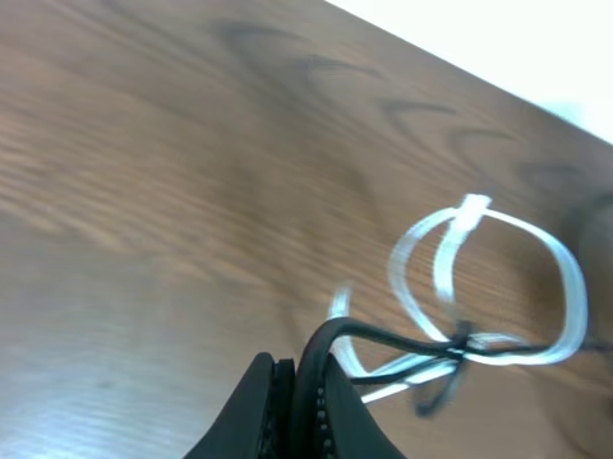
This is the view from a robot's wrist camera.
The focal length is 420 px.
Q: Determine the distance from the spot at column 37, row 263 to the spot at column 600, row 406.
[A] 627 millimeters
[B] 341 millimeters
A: [A] 627 millimeters
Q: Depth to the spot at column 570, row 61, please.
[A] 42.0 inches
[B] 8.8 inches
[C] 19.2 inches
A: [C] 19.2 inches
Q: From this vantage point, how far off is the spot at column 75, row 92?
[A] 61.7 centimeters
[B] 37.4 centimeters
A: [B] 37.4 centimeters
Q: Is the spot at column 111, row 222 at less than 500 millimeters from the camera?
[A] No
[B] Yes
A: [B] Yes
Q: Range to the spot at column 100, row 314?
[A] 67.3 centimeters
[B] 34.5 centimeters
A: [B] 34.5 centimeters
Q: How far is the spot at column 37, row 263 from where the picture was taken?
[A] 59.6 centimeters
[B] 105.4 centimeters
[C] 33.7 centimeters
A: [C] 33.7 centimeters
